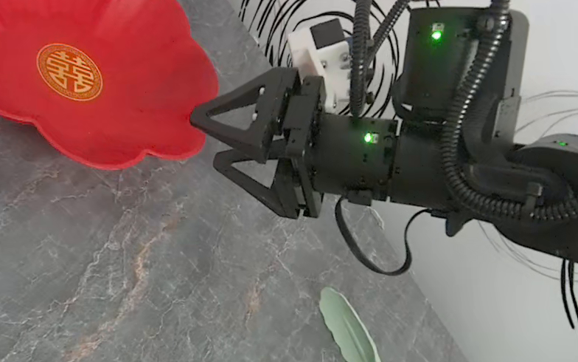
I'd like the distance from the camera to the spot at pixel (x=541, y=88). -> 58.0 centimetres
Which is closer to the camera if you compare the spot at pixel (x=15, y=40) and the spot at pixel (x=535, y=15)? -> the spot at pixel (x=15, y=40)
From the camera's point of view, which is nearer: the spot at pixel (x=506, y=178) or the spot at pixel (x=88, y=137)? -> the spot at pixel (x=506, y=178)
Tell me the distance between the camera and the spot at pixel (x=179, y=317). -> 38.0 centimetres
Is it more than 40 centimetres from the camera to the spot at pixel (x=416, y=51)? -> no
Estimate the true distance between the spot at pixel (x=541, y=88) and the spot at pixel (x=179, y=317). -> 44.6 centimetres
